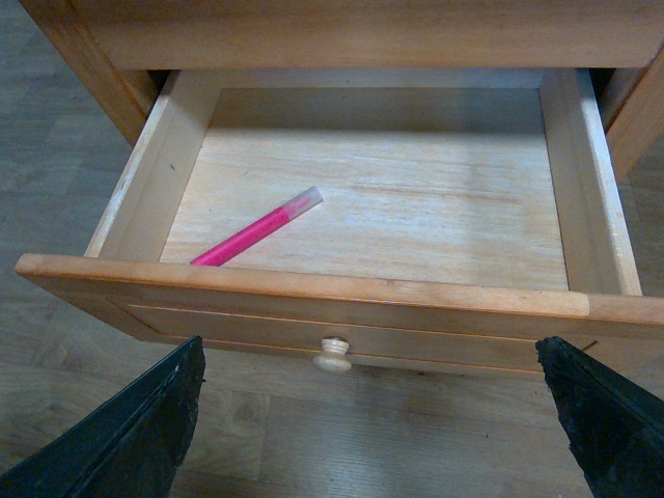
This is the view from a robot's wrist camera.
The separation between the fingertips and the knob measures 15.9 cm.
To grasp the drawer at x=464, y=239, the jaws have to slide right.
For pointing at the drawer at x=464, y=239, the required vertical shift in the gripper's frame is down.
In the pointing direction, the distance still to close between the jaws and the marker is 22.3 cm.
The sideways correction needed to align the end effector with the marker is 8.5 cm left.
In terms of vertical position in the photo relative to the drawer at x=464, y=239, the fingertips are further down.
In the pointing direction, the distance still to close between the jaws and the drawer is 21.6 cm.
